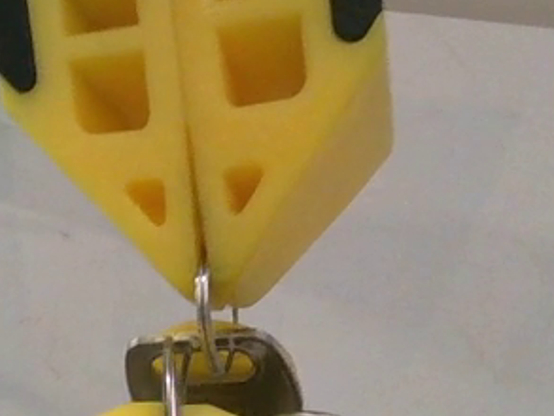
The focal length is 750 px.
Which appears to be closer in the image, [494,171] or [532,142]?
[494,171]

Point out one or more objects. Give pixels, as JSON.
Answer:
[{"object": "keyring", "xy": [203, 297]}, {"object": "yellow-headed key", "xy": [227, 364]}]

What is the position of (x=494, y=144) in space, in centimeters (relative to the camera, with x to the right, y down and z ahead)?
(13.9, -4.2, 50.6)

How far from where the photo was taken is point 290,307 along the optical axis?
364 mm

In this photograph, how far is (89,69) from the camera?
0.306ft

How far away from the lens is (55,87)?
0.304 feet

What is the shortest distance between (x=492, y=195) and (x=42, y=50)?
39.9 cm

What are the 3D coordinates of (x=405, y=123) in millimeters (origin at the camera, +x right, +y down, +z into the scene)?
(84, -56, 510)

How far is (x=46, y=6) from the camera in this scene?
92mm

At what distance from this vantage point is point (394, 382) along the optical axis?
340 millimetres

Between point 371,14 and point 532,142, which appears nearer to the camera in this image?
point 371,14

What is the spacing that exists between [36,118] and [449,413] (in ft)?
0.91

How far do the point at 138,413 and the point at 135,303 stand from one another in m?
0.27

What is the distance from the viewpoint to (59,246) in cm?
36.8

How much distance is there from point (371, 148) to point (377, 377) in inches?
10.02

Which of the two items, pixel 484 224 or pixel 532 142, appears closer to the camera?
pixel 484 224

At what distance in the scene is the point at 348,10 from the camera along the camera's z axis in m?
0.09

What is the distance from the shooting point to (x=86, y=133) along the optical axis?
0.09 metres
